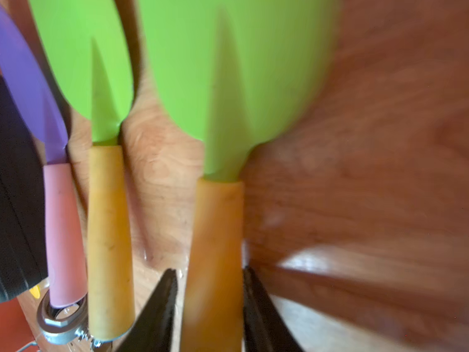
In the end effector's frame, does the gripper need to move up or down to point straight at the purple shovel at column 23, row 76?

Up

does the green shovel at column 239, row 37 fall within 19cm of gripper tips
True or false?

True

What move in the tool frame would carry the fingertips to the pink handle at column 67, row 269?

Left: 11.2cm; down: 5.6cm; forward: 4.7cm

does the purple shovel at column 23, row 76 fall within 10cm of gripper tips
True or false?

False

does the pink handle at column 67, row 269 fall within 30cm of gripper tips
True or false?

True

